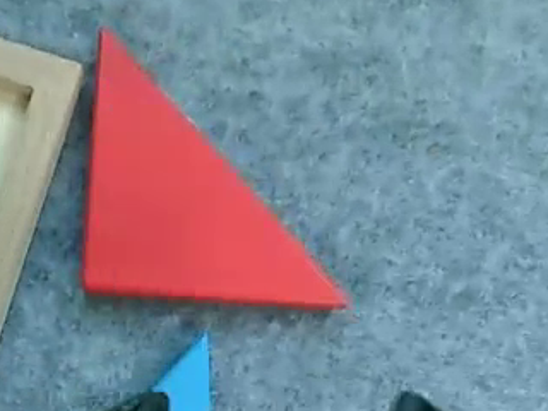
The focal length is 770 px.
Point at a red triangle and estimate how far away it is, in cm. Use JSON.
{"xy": [178, 226], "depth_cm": 19.3}
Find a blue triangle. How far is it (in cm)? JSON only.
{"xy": [185, 381], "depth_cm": 18.8}
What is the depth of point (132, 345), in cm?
19.6
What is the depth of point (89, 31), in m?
0.206
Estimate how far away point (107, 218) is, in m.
0.190
